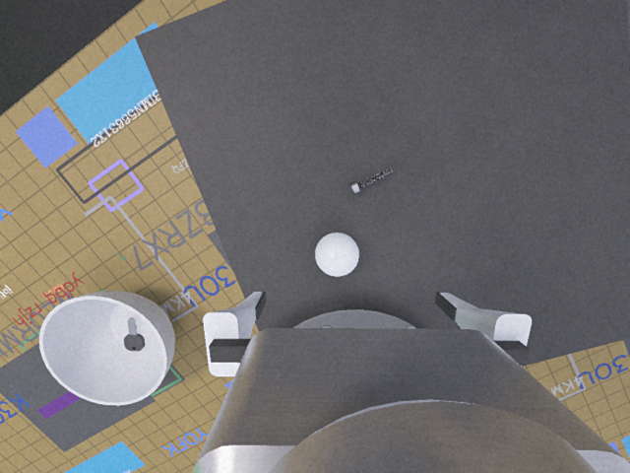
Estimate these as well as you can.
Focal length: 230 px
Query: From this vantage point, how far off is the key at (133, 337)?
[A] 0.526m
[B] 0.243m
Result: [B]
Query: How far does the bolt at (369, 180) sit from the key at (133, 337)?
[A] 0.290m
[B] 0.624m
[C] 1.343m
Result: [A]
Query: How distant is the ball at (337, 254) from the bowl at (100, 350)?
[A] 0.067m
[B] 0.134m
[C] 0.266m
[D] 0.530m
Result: [C]
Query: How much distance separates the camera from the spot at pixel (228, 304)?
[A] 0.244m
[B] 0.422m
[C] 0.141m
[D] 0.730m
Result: [A]
